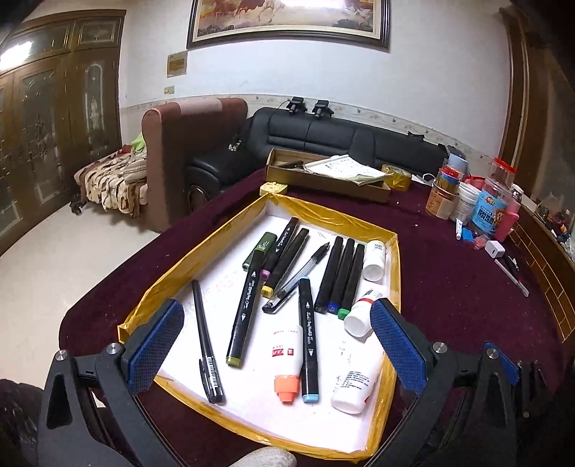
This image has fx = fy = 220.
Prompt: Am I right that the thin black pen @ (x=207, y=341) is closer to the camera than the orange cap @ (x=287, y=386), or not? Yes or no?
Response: No

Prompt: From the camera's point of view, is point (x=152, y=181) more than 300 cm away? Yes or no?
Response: No

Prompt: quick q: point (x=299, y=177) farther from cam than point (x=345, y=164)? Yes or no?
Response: No

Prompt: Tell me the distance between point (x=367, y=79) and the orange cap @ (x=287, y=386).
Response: 187.0 cm

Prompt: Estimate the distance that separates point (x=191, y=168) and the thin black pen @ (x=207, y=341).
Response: 132.4 cm

